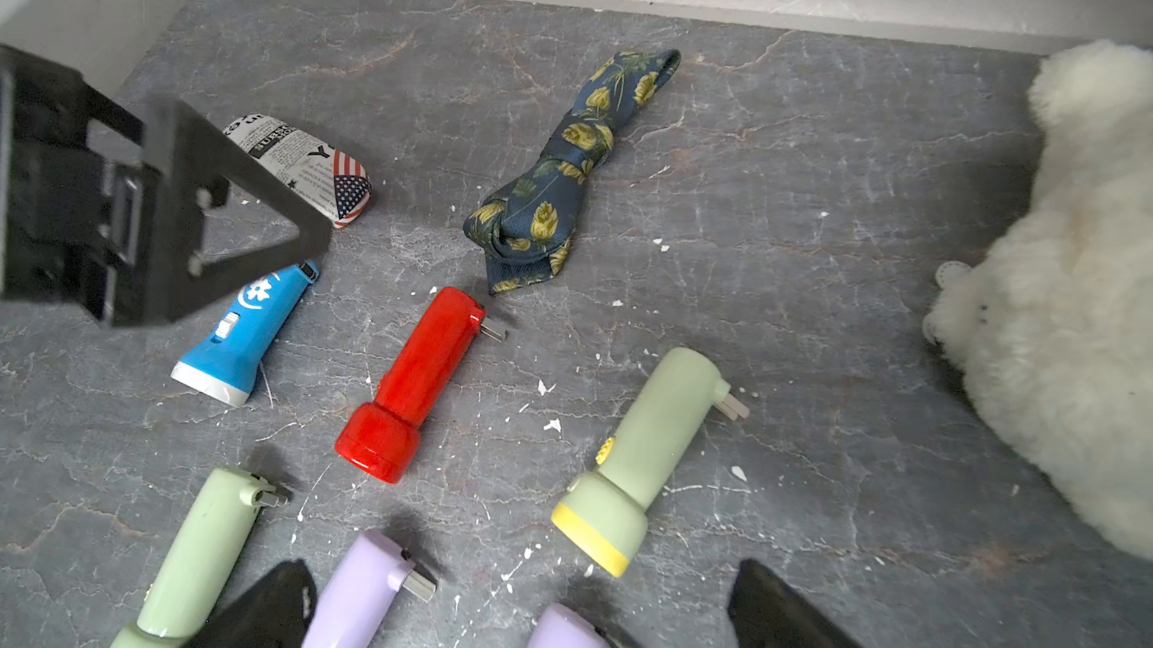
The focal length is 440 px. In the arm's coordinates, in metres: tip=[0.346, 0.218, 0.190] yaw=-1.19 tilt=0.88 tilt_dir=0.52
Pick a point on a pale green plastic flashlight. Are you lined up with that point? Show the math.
Pale green plastic flashlight: pixel (599, 514)
Spot straight below the gripper: (578, 553)
Error right in the image ≈ 0.014 m
Error up in the image ≈ 0.018 m
Image right, in the arm's axes = (cos(yaw), sin(yaw)) = (cos(-1.19), sin(-1.19)) = (0.372, -0.928)
Image up, in the arm's axes = (-sin(yaw), cos(yaw)) = (0.928, 0.372)
Move = error right * image right + error up * image up = 0.014 * (0.372, -0.928) + 0.018 * (0.928, 0.372) = (0.022, -0.006) m
New position = tip + move = (0.346, 0.218) + (0.022, -0.006) = (0.368, 0.212) m
Length of the move = sqrt(0.022^2 + (-0.006)^2) = 0.023 m
Lined up (within 0.02 m)? 0.023 >= 0.02, so no
